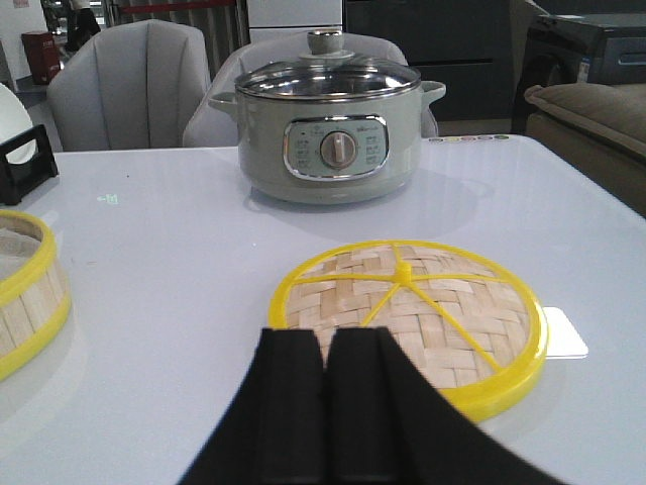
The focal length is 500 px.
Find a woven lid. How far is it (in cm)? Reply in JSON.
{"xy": [414, 308], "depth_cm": 36.9}
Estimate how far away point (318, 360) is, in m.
0.101
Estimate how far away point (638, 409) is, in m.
0.326
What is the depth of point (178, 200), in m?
0.670
